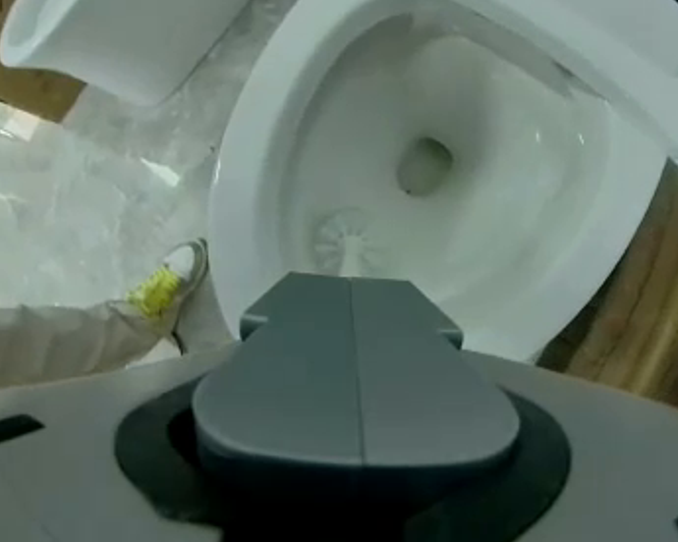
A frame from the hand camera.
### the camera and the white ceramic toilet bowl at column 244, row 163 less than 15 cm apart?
no

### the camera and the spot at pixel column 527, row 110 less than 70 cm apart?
yes

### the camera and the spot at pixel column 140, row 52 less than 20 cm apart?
no

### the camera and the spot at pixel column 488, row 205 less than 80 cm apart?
yes

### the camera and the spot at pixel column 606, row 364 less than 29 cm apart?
no

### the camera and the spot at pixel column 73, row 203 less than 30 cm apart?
no

